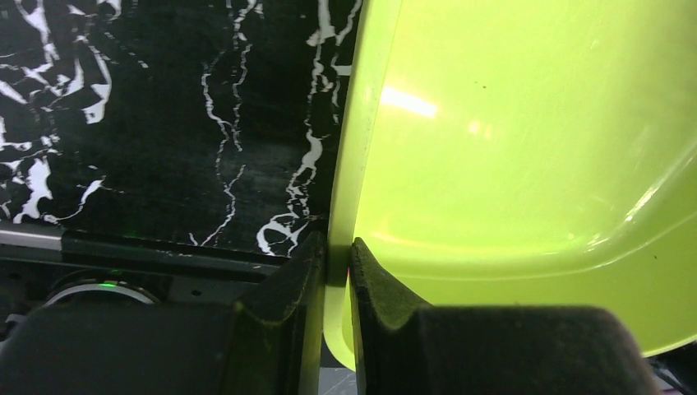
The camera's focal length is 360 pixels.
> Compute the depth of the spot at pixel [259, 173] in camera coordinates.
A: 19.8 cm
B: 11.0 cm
A
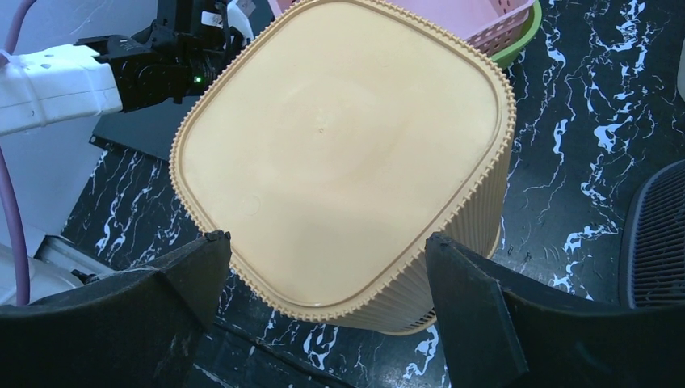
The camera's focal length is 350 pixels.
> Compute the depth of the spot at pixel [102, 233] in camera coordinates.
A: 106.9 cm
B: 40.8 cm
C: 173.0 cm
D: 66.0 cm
D
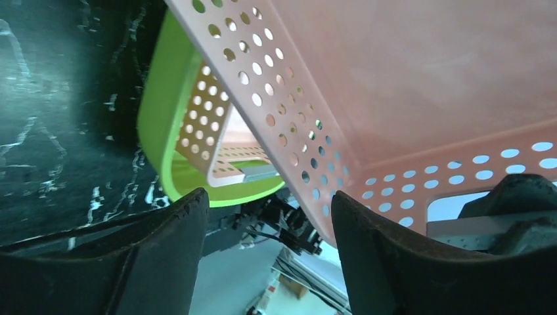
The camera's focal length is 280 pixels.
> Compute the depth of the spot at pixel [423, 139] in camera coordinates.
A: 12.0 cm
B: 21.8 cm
B
